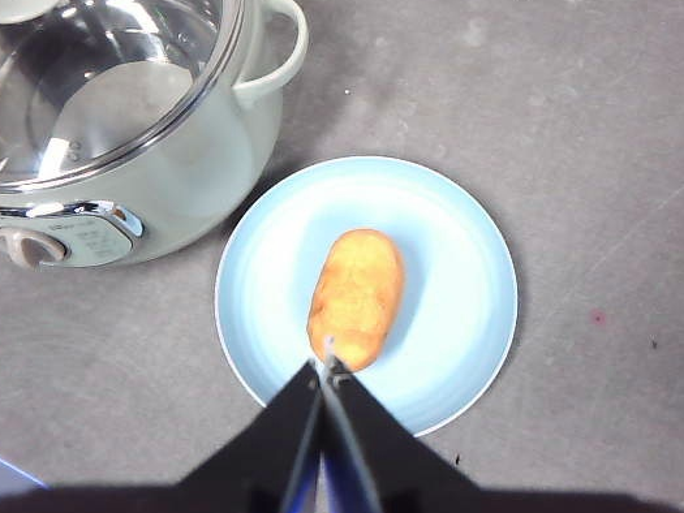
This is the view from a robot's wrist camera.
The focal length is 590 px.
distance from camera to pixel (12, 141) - 41.6cm
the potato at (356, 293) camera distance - 35.7cm
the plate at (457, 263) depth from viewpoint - 41.4cm
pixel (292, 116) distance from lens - 47.3cm
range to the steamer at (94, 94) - 46.8cm
